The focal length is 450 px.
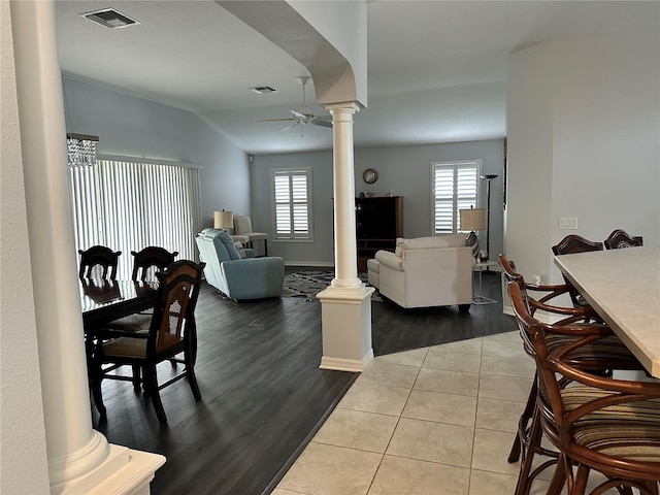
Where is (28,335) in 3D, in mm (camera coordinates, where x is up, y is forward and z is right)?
(-175, 902, -599)

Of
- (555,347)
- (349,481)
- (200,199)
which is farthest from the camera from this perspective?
(200,199)

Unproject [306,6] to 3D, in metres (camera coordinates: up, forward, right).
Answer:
(1.38, 2.60, -0.13)

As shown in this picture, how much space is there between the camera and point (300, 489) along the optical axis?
2.29m

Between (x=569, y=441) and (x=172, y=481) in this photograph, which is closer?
(x=569, y=441)

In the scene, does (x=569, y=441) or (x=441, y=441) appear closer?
(x=569, y=441)

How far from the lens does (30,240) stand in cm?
102

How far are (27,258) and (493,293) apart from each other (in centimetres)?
675

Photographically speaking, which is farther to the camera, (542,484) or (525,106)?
(525,106)

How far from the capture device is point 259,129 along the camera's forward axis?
8.92 meters

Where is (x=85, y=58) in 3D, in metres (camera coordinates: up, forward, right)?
(2.11, 5.05, -2.73)

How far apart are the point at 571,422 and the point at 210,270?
670 cm

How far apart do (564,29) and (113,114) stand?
577 cm

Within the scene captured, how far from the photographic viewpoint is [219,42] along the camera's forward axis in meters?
4.63

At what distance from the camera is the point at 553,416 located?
141 centimetres

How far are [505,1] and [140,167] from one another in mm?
5521

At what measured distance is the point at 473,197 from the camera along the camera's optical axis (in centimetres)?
914

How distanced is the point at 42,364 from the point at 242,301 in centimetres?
571

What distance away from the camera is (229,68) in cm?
554

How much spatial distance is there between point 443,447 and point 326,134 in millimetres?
7305

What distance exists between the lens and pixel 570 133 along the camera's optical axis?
4828mm

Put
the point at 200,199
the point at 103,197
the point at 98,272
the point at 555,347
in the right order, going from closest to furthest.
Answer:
the point at 555,347
the point at 98,272
the point at 103,197
the point at 200,199

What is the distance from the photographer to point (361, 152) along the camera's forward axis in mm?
9922
